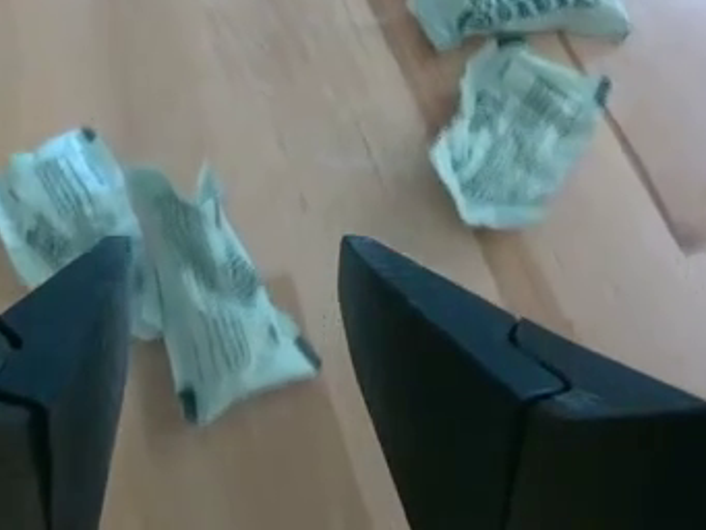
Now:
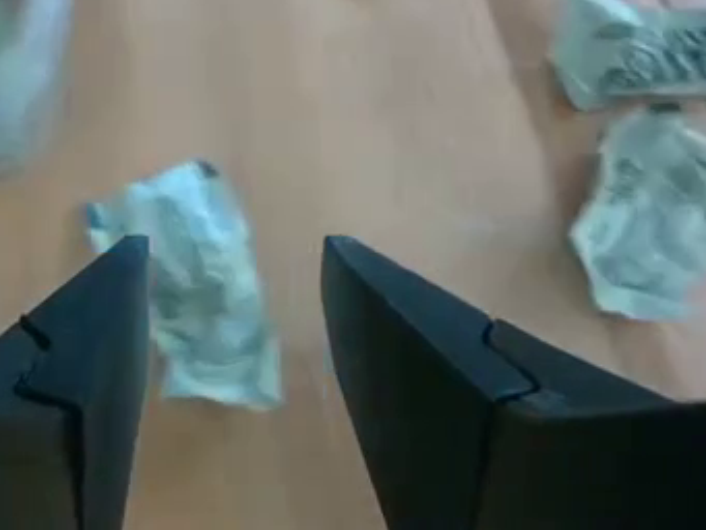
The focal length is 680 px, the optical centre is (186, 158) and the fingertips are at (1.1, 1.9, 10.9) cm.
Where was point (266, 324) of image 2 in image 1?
[146, 263]
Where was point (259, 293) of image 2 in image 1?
[139, 236]
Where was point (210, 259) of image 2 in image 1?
[90, 210]
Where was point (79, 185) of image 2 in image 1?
out of view
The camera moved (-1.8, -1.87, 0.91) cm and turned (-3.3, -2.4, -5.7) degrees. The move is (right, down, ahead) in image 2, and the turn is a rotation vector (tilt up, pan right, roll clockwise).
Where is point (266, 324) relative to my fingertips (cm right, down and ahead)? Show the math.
Match in image 1: (146, 263)
Lens distortion: small
With the camera's turn undone = (146, 263) rotated by (3.3, 2.4, 5.7) degrees = (166, 220)
Disparity in y = 220 - 324 = -104 px
Pixels from centre = 220 - 158 = 62 px
Depth = (focal length * move down - pixels from centre * move ahead) / disparity = (680 * (-1.87) - 62 * 0.91) / (-104) = (-1271.6 - 56.42) / (-104) = -1328.02 / (-104) = 12.8 cm
Right of the camera = (x - centre x) * depth / focal length = (266 - 186) * 12.8 / 680 = 1.5 cm
Down from the camera = (y - centre y) * depth / focal length = (324 - 158) * 12.8 / 680 = 3.1 cm
Offset = (right, down, depth) - fingertips = (1.5, 3.1, 12.8) - (1.1, 1.9, 10.9) = (0.4, 1.2, 1.9) cm
Is that point where the fingertips would close? no
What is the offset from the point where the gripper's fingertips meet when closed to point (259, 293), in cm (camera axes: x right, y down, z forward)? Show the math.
Match in image 1: (139, 236)
Lens distortion: small
With the camera's turn undone = (139, 236) rotated by (3.3, 2.4, 5.7) degrees = (162, 193)
Disparity in y = 193 - 293 = -100 px
Pixels from centre = 193 - 158 = 35 px
Depth = (focal length * move down - pixels from centre * move ahead) / disparity = (680 * (-1.87) - 35 * 0.91) / (-100) = (-1271.6 - 31.85) / (-100) = -1303.45 / (-100) = 13.0 cm
Right of the camera = (x - centre x) * depth / focal length = (259 - 186) * 13.0 / 680 = 1.4 cm
Down from the camera = (y - centre y) * depth / focal length = (293 - 158) * 13.0 / 680 = 2.6 cm
Offset = (right, down, depth) - fingertips = (1.4, 2.6, 13.0) - (1.1, 1.9, 10.9) = (0.3, 0.7, 2.1) cm
Is that point where the fingertips would close? no
